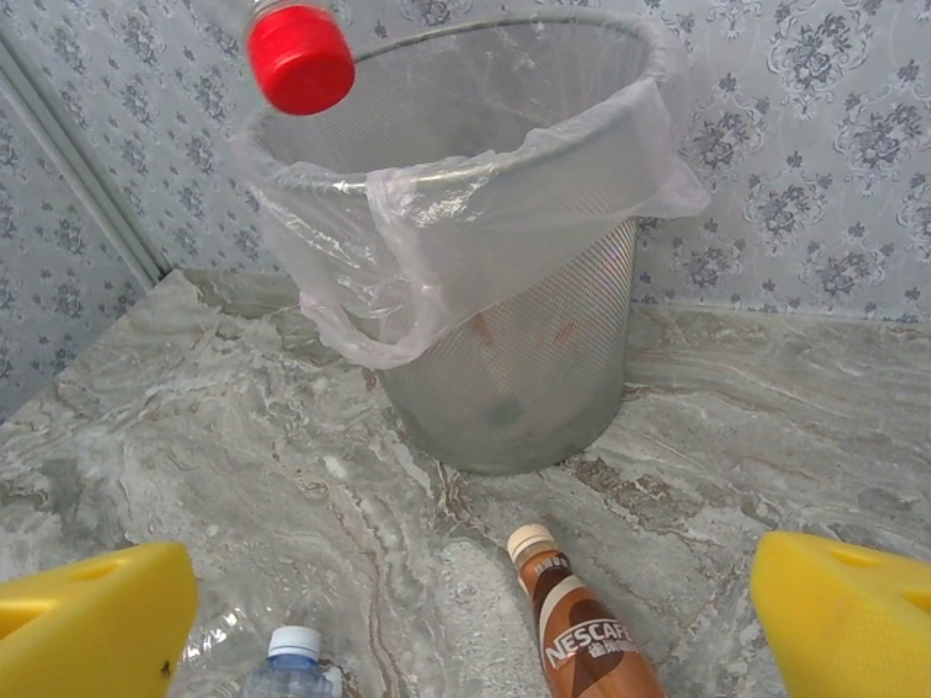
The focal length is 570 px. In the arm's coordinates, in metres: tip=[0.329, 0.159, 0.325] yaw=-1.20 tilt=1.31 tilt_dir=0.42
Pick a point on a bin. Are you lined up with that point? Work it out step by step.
Bin: at (508, 362)
Going straight down, the gripper lands: below the picture
Error right in the picture ≈ -0.006 m
Error up in the picture ≈ 0.241 m
Picture right, in the arm's axes = (cos(yaw), sin(yaw)) = (cos(-1.20), sin(-1.20)) = (0.362, -0.932)
Picture up, in the arm's axes = (-sin(yaw), cos(yaw)) = (0.932, 0.362)
Move = error right · picture right + error up · picture up = -0.006 · (0.362, -0.932) + 0.241 · (0.932, 0.362) = (0.222, 0.093) m
New position = tip + move = (0.329, 0.159) + (0.222, 0.093) = (0.551, 0.252) m
Length of the move = √(0.222² + 0.093²) = 0.241 m
Lined up (within 0.02 m)? 0.241 ≥ 0.02, so no
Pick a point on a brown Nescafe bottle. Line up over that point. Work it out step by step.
Brown Nescafe bottle: at (581, 642)
Going straight down, the gripper lands: below the picture
Error right in the picture ≈ 0.013 m
Error up in the picture ≈ 0.083 m
Picture right, in the arm's axes = (cos(yaw), sin(yaw)) = (cos(-1.20), sin(-1.20)) = (0.362, -0.932)
Picture up, in the arm's axes = (-sin(yaw), cos(yaw)) = (0.932, 0.362)
Move = error right · picture right + error up · picture up = 0.013 · (0.362, -0.932) + 0.083 · (0.932, 0.362) = (0.082, 0.018) m
New position = tip + move = (0.329, 0.159) + (0.082, 0.018) = (0.411, 0.177) m
Length of the move = √(0.082² + 0.018²) = 0.084 m
Lined up before the move (within 0.02 m)? 0.084 ≥ 0.02, so no
